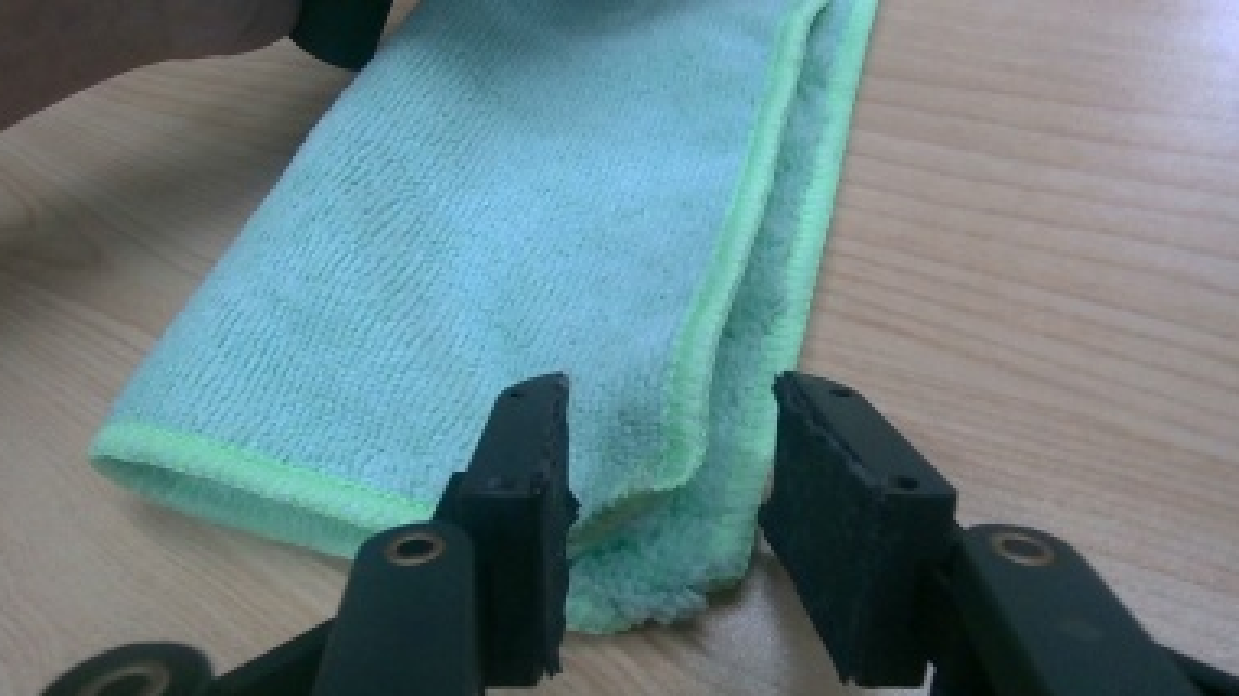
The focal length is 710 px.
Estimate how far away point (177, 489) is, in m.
0.135
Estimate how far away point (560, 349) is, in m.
0.130
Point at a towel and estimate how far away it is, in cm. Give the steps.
Location: (544, 209)
Opposite edges: (265, 202), (802, 334)
Span in pixels = √((802 − 265)² + (334 − 202)²) = 553 px
Physical span ≈ 12.0 cm
Depth = focal length × physical span ÷ span in pixels = 710 × 12.0 ÷ 553 = 15.4 cm
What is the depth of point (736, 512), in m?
0.107
